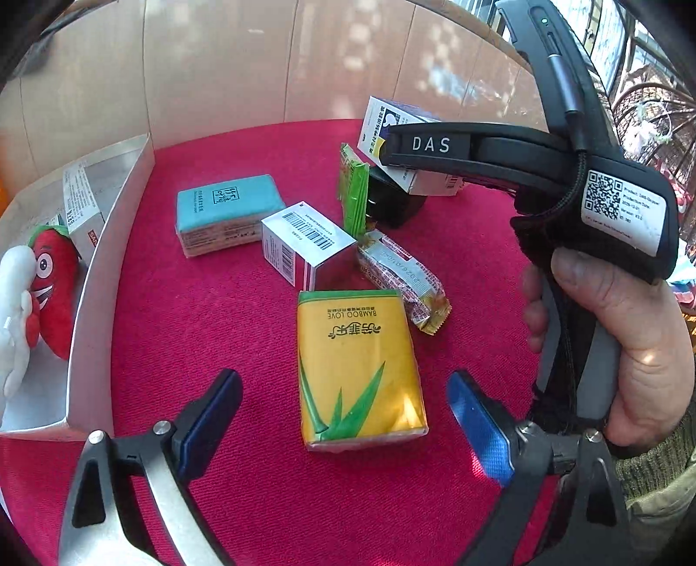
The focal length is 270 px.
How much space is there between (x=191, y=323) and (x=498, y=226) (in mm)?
291

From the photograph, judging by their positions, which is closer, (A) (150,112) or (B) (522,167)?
(B) (522,167)

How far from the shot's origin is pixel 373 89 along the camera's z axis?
348mm

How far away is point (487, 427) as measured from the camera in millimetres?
72

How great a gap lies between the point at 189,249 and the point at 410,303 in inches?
5.57

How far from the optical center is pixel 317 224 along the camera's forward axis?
150 millimetres

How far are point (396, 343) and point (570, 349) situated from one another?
0.078 meters

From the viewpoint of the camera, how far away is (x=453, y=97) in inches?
16.45

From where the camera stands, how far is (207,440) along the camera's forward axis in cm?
7.0

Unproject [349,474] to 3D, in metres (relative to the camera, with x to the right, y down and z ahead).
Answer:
(0.002, 0.082, 0.103)

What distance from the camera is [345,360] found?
4.27 inches

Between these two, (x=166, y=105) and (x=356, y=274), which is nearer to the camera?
(x=356, y=274)

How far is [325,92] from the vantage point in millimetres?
322

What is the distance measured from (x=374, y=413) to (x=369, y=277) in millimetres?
89

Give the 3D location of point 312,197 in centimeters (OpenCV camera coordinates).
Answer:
(-2.8, -8.5, 22.0)

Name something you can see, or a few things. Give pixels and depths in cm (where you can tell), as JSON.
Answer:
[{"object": "snack wrapper", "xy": [400, 278], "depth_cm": 14.7}, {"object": "small barcoded box", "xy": [304, 248], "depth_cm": 13.7}, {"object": "white tray", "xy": [108, 270]}, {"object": "teal box", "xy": [226, 213], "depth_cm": 15.2}, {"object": "strawberry plush", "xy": [54, 278]}, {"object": "yellow tissue pack", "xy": [357, 370], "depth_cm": 10.6}]

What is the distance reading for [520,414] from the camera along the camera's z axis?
0.129 meters

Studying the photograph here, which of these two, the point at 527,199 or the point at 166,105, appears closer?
the point at 527,199
